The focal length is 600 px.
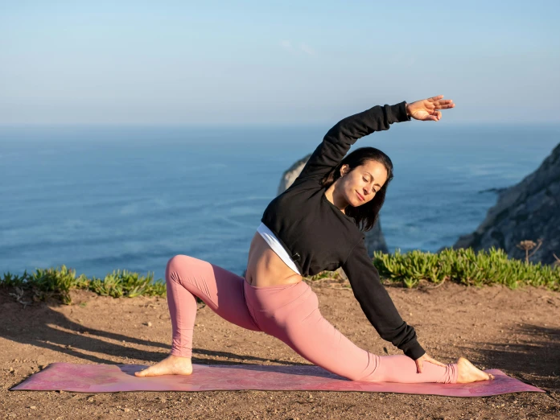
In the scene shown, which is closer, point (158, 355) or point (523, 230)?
point (158, 355)

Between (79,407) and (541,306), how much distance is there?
6045 millimetres

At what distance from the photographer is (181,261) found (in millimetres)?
4232

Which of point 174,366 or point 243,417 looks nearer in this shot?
point 243,417

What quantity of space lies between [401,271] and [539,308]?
180 centimetres

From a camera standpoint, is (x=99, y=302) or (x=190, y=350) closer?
(x=190, y=350)

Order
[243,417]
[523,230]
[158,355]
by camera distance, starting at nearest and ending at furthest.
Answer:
1. [243,417]
2. [158,355]
3. [523,230]

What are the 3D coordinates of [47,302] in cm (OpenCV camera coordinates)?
(-261, 105, 684)

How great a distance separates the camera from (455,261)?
27.1 ft

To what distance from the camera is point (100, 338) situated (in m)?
6.00

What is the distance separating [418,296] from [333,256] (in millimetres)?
4258

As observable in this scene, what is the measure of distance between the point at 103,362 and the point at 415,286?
4.46 meters

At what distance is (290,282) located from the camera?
391 centimetres

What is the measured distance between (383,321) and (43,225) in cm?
7883

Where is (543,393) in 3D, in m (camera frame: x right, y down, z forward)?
(1.81, 1.26, 4.13)

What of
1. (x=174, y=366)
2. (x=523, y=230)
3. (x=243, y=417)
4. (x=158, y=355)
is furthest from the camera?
(x=523, y=230)

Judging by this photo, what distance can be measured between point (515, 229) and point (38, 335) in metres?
31.8

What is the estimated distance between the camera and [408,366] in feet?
14.0

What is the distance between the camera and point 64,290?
23.0 feet

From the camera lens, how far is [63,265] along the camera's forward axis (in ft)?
24.2

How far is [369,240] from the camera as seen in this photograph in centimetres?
2631

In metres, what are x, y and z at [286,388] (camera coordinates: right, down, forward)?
(0.04, 1.24, 4.21)

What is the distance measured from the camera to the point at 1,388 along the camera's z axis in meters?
4.31
